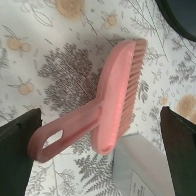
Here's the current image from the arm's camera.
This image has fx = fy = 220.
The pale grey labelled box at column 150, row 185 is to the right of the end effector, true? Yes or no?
yes
